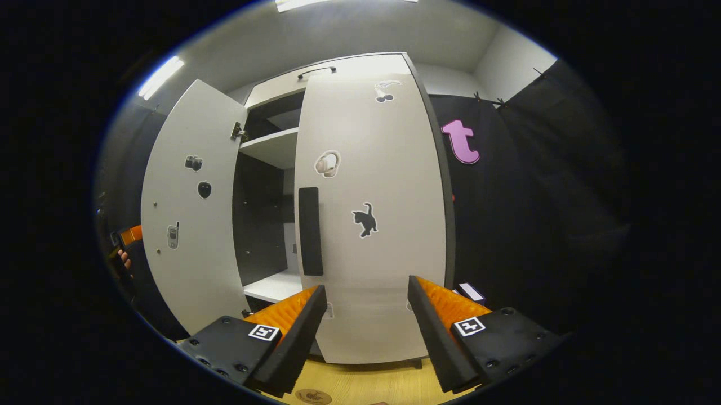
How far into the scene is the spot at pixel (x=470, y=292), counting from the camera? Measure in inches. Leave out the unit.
17.2
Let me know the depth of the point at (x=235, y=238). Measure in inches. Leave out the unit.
15.6
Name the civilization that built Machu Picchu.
The Inca civilization built Machu Picchu.
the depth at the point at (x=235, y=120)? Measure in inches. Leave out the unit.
14.0
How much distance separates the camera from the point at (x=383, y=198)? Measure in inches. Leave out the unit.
11.0
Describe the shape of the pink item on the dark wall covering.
It is shaped like a lowercase letter t.
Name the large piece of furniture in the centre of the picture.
A white cabinet
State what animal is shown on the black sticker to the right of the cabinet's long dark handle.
A cat
